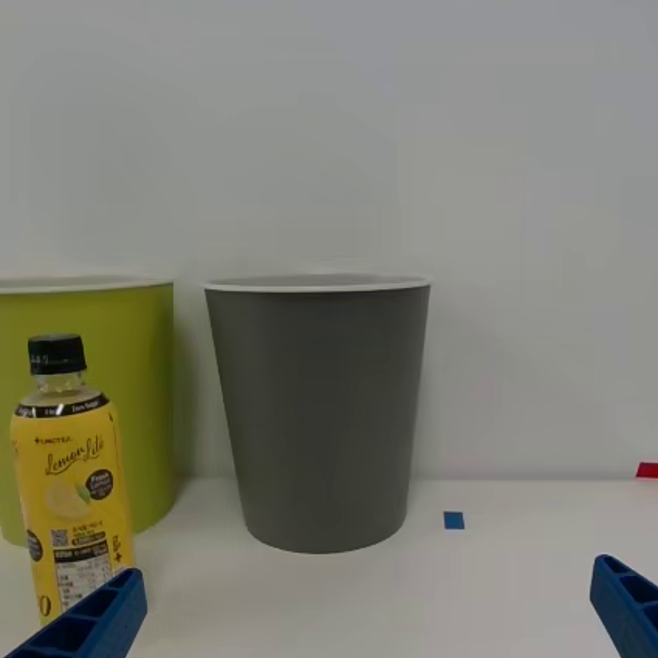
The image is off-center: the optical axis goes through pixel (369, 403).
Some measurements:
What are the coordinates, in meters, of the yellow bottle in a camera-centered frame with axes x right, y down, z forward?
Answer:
-0.181, 0.025, 0.360
